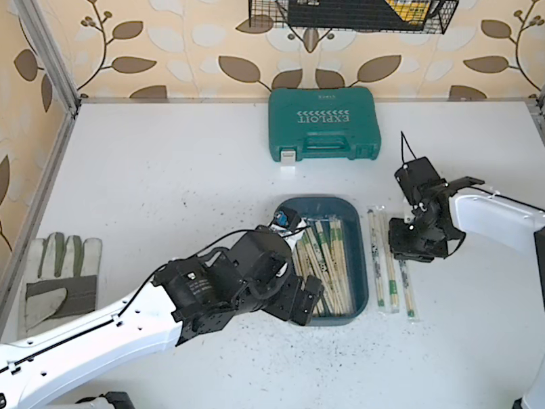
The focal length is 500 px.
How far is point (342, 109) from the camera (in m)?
1.140
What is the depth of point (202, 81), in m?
1.222
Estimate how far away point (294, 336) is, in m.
0.873
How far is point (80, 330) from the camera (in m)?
0.477
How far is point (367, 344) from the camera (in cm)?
86.4
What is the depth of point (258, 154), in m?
1.123
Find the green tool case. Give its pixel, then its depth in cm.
(305, 122), 111.7 cm
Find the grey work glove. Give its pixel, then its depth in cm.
(61, 282), 93.4 cm
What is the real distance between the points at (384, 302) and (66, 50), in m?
0.888
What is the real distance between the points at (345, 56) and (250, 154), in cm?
31.6
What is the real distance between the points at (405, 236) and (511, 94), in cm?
60.2
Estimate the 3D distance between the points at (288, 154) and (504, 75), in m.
0.566
